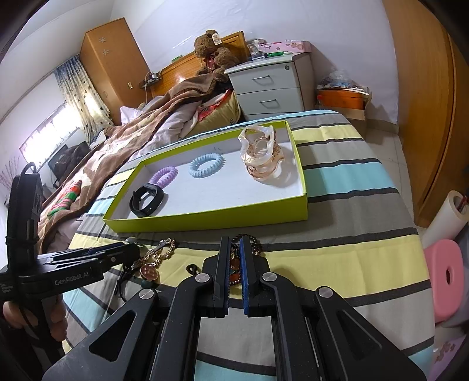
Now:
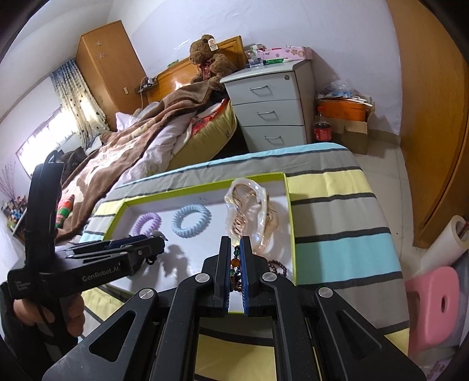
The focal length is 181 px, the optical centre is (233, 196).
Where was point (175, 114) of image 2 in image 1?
[182, 102]
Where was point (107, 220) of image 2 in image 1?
[120, 185]
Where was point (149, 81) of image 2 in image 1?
[154, 76]
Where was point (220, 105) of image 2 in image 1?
[225, 95]
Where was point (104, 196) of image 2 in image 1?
[114, 174]
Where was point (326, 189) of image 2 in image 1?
[322, 136]
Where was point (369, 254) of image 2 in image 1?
[364, 175]
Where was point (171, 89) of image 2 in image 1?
[175, 83]
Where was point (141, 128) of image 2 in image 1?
[148, 118]
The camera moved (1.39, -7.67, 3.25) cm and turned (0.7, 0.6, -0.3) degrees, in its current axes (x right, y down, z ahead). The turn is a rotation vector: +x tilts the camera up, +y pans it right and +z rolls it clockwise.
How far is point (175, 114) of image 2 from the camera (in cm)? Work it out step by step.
Match in image 1: (182, 102)
Lens distortion: too large to triangulate
Estimated depth ≈ 79.9 cm
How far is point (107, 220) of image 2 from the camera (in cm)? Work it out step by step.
Match in image 1: (120, 185)
Lens distortion: too large to triangulate
Estimated depth ≈ 33.2 cm
